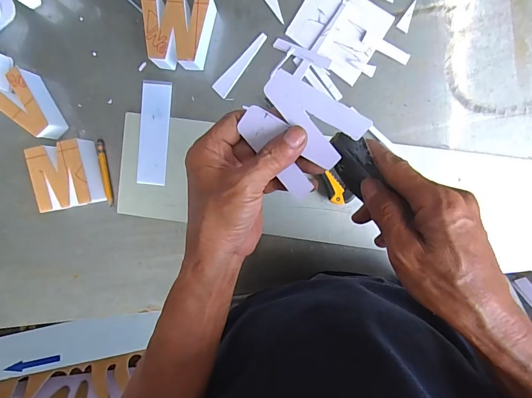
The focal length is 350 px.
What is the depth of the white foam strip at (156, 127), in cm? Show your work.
Opposite edges: (158, 81), (151, 185)
True span parallel to the image plane ≈ 13.9 cm
Apparent span = √((158 − 151)² + (185 − 81)²) = 104 px
Distance from the camera = focal length × true span / apparent span = 350 × 13.9 / 104 = 46.8 cm
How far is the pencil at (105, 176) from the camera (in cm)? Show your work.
Opposite edges: (98, 138), (111, 206)
True span parallel to the image plane ≈ 9.4 cm
Apparent span = √((111 − 98)² + (206 − 138)²) = 69 px
Distance from the camera = focal length × true span / apparent span = 350 × 9.4 / 69 = 47.7 cm
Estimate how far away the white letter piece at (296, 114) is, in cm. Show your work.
Opposite edges: (264, 88), (340, 159)
True span parallel to the image plane ≈ 8.2 cm
Apparent span = √((340 − 264)² + (159 − 88)²) = 104 px
Distance from the camera = focal length × true span / apparent span = 350 × 8.2 / 104 = 27.6 cm
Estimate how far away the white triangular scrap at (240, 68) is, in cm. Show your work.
Opposite edges: (261, 33), (218, 95)
True span parallel to the image plane ≈ 9.9 cm
Apparent span = √((261 − 218)² + (95 − 33)²) = 75 px
Distance from the camera = focal length × true span / apparent span = 350 × 9.9 / 75 = 46.2 cm
